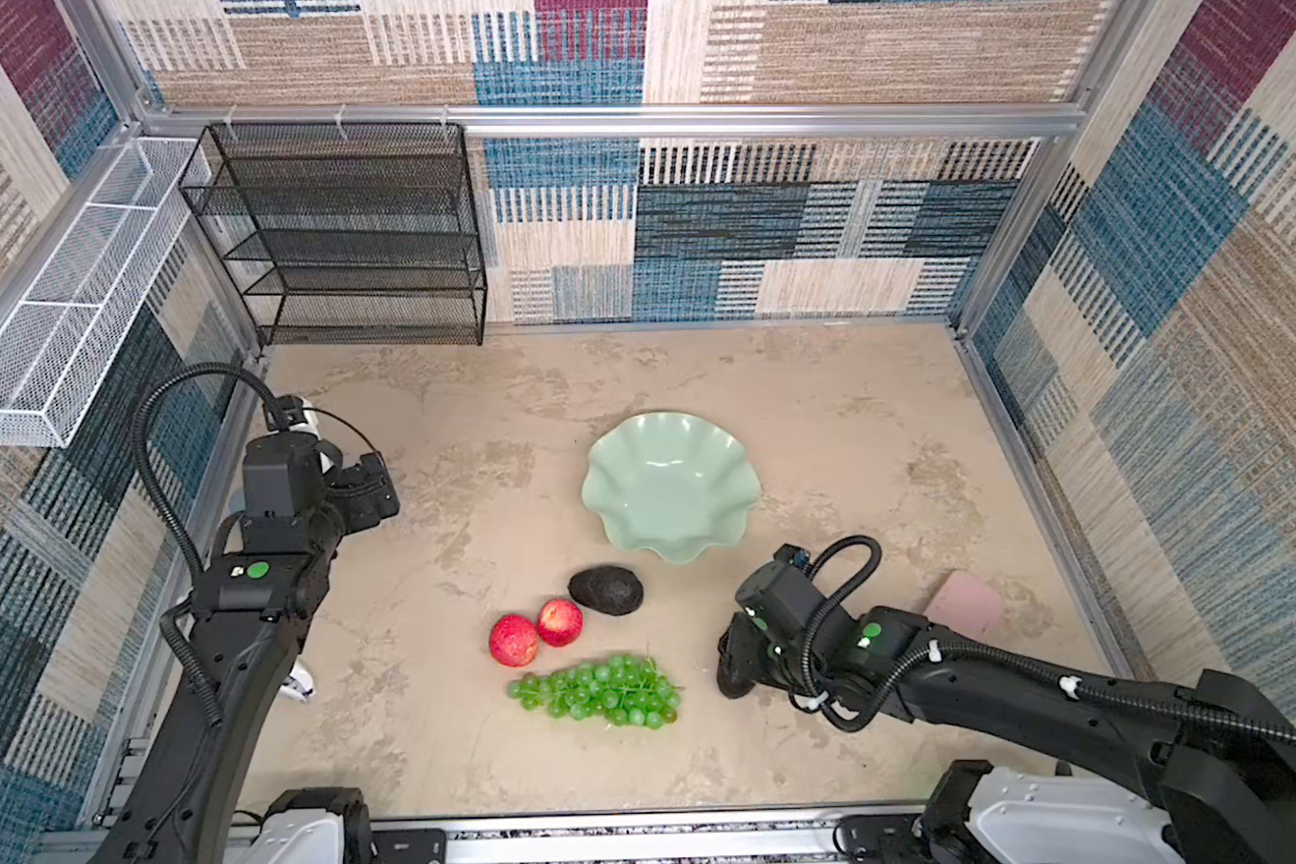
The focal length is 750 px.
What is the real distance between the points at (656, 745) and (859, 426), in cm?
56.2
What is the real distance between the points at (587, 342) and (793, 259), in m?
0.35
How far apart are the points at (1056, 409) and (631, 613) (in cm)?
67.2
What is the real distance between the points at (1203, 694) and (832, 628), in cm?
26.0
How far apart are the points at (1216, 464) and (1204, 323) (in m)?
0.15
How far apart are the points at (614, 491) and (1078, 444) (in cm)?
63.1
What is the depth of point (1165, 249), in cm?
84.5
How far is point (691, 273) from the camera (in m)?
1.20
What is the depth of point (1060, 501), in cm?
104.9
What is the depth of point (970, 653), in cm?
56.3
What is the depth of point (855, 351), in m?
1.21
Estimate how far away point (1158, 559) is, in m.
0.87
